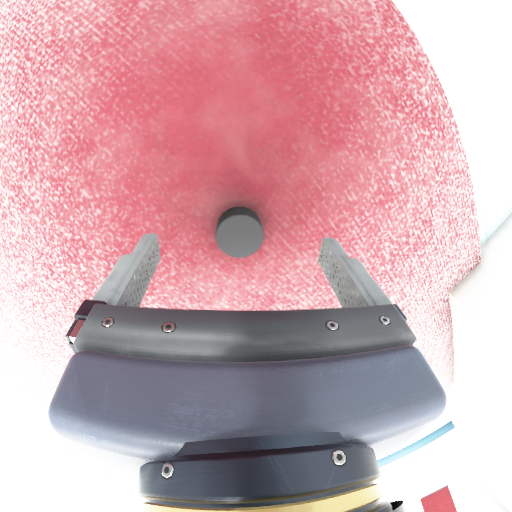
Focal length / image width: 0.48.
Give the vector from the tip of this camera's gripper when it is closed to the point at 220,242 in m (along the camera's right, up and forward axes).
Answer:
(-0.018, 0.005, 0.029)

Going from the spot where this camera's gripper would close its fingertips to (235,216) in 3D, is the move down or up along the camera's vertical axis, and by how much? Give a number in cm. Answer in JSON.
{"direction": "up", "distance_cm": 2.4}

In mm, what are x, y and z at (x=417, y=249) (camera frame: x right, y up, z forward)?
(187, 8, 242)

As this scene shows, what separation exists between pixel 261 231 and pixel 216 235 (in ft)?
0.12

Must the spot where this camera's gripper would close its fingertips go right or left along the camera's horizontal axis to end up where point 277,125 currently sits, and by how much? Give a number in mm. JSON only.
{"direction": "right", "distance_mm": 27}

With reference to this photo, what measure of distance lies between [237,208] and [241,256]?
0.04m

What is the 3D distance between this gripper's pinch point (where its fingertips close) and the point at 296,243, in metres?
0.08

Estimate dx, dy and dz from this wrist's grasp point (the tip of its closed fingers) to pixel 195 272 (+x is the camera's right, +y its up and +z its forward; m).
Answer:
(-0.047, -0.021, 0.065)

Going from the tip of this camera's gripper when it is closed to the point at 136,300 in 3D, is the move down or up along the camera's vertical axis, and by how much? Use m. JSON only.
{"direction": "down", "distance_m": 0.028}

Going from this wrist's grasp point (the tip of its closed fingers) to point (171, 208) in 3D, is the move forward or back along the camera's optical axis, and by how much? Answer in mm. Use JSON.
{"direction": "forward", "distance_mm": 30}

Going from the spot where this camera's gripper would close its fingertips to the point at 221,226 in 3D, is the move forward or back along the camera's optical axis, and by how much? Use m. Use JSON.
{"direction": "forward", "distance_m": 0.022}

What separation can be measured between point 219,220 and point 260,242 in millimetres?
38

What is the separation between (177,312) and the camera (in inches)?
2.90

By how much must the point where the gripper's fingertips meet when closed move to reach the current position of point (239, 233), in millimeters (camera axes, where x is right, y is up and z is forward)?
(-3, 12, 27)

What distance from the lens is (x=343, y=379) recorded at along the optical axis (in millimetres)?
55

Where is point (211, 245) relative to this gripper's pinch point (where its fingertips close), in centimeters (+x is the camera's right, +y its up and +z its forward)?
(-2.9, 0.4, 5.2)

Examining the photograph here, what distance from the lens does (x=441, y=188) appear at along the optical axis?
20.4 centimetres

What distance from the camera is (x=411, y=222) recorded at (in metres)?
0.22

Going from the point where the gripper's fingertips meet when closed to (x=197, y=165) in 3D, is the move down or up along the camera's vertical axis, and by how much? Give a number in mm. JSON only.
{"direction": "up", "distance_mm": 65}

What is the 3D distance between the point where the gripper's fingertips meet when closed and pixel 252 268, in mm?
71
